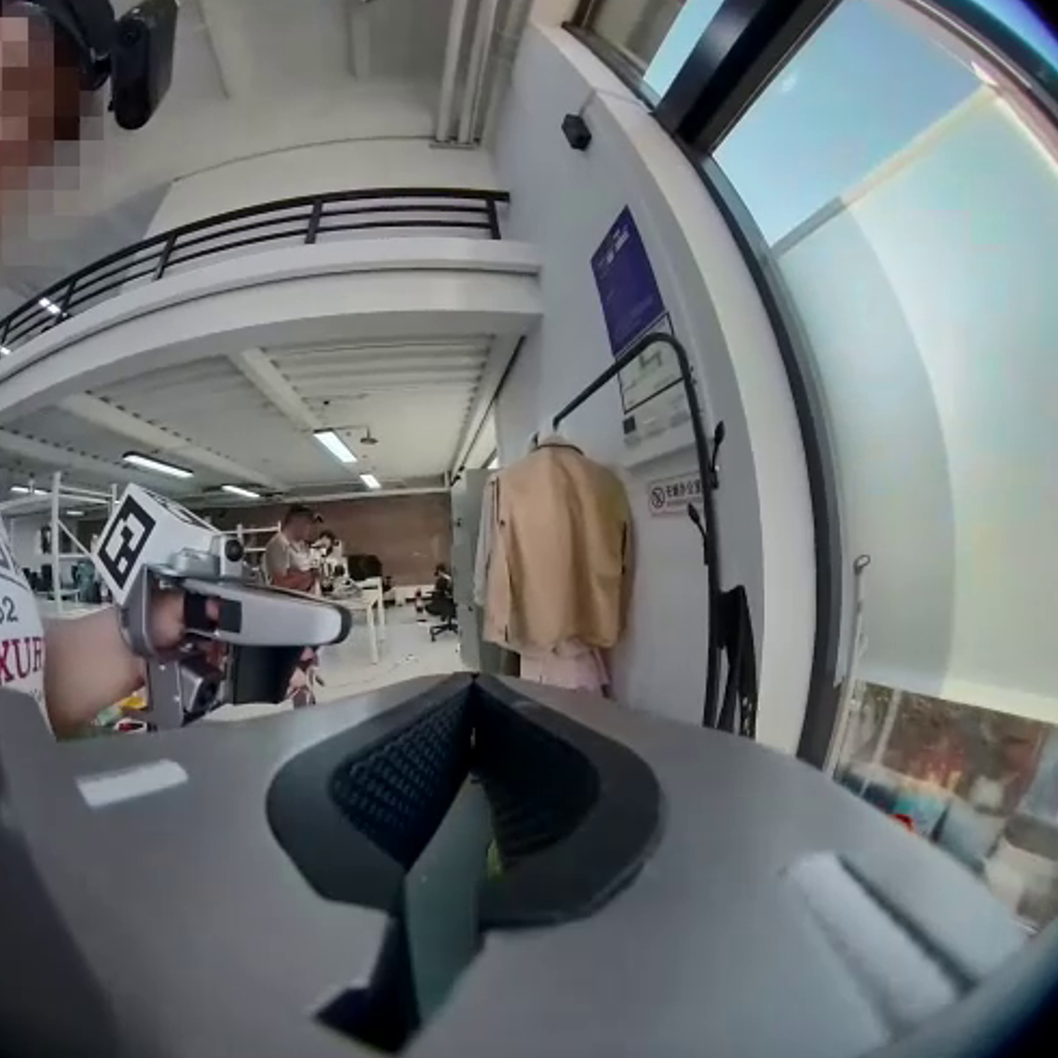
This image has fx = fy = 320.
The photo places the beige coat near (562,538) at a depth of 44.8 inches.
The longest measurement of the beige coat near (562,538) is around 28.6 inches.
